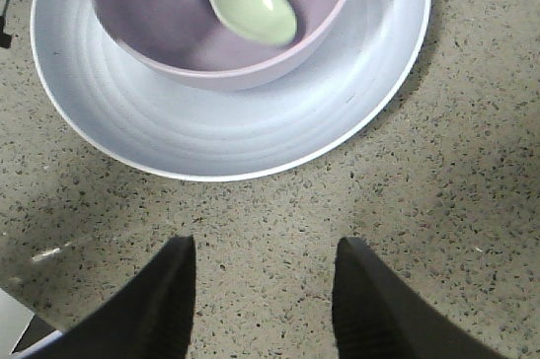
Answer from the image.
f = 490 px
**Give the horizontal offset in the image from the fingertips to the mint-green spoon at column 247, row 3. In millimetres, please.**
Left 10 mm.

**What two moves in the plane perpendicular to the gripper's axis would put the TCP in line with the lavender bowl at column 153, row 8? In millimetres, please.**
Left 62 mm, up 47 mm.

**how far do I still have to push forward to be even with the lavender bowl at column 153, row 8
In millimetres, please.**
Roughly 182 mm.

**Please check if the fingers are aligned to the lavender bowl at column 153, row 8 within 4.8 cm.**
No.

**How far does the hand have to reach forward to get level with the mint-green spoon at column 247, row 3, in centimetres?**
Roughly 18 cm.

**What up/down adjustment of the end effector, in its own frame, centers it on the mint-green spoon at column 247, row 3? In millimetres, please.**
Up 50 mm.

